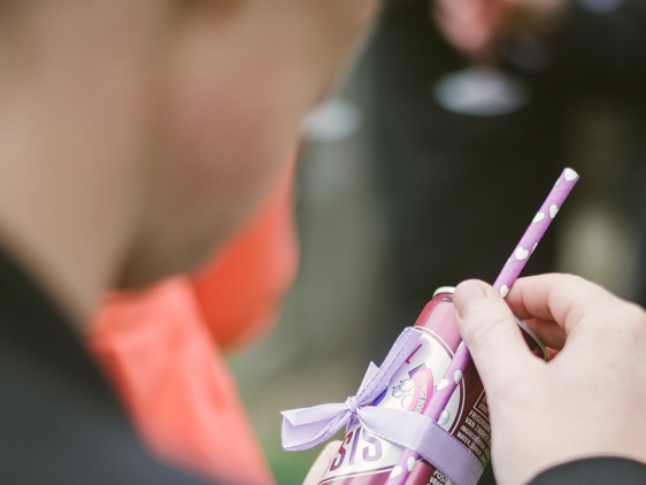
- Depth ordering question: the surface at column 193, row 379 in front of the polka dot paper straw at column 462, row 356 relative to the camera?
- no
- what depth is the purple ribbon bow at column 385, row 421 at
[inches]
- Somewhere near 28 inches.
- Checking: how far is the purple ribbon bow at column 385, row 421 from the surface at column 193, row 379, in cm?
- I get 20 centimetres.
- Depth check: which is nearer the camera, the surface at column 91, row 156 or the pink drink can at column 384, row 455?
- It looks like the surface at column 91, row 156 is nearer.
